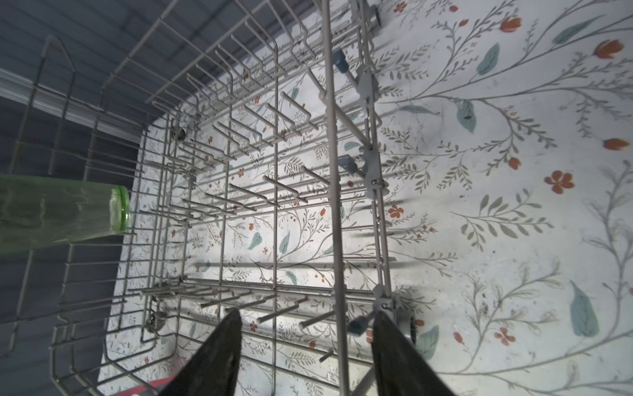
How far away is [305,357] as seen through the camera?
27.5 centimetres

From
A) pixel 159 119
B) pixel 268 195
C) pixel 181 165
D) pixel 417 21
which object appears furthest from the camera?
pixel 159 119

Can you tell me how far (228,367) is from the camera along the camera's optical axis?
0.079 meters

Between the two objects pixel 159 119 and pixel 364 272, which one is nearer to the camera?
pixel 364 272

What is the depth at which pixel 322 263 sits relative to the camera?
286 millimetres

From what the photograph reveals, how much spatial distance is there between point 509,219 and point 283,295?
0.854 ft

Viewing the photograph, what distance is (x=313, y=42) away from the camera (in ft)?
1.186

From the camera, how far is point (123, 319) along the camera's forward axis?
21.47 inches

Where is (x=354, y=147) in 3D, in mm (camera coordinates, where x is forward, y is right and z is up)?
(290, 47, 61)

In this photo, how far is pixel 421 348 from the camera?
21.6 cm

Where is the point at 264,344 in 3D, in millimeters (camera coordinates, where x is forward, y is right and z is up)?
(310, -73, -187)

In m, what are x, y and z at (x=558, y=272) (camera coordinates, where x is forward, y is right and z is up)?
(0.180, 0.184, -0.053)

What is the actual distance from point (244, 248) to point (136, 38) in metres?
0.466

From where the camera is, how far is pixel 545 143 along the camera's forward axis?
19.7 cm

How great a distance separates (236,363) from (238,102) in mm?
450

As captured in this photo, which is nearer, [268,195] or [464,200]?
[464,200]

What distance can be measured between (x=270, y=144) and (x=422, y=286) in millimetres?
282

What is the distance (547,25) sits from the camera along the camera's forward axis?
210mm

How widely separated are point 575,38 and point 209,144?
0.533 m

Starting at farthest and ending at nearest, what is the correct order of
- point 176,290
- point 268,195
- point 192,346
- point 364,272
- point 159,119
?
1. point 159,119
2. point 176,290
3. point 192,346
4. point 268,195
5. point 364,272

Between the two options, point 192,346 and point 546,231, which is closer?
point 546,231

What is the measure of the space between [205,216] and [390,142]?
360 millimetres

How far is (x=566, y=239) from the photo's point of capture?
0.181 meters
